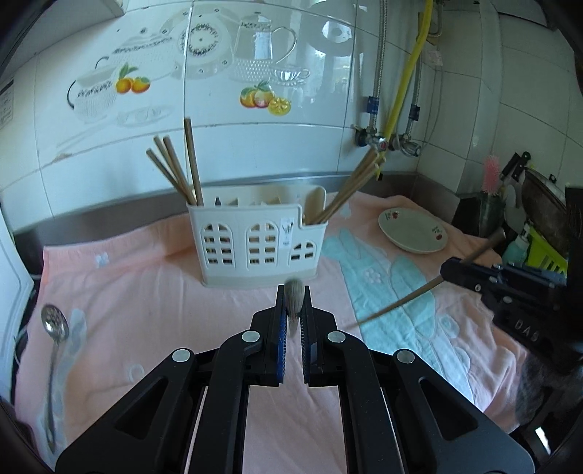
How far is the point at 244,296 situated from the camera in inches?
12.97

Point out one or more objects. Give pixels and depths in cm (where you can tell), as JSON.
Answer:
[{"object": "brown wooden chopstick", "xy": [292, 296], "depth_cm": 11.6}, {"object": "metal slotted spoon", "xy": [54, 327]}]

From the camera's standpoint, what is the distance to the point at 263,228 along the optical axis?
29.1 centimetres

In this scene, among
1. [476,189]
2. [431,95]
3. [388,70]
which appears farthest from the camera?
[476,189]

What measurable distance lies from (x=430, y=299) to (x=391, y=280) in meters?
0.086

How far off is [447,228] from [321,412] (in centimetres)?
50.9

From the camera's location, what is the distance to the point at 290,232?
306 mm

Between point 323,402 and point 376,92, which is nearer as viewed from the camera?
point 323,402

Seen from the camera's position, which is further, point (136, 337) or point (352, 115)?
point (352, 115)

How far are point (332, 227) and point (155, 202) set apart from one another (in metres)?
0.381

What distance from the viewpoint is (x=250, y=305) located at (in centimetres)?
31.5

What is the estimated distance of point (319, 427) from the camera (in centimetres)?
17.6

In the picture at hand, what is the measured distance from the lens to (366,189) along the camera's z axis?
0.542 metres

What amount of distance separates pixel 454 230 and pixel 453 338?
0.992 feet

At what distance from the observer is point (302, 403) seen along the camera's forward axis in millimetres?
201

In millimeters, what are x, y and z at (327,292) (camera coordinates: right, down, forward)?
(53, 92, 351)

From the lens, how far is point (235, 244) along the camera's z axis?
0.978 ft

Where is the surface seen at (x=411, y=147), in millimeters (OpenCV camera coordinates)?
(294, -222, 478)
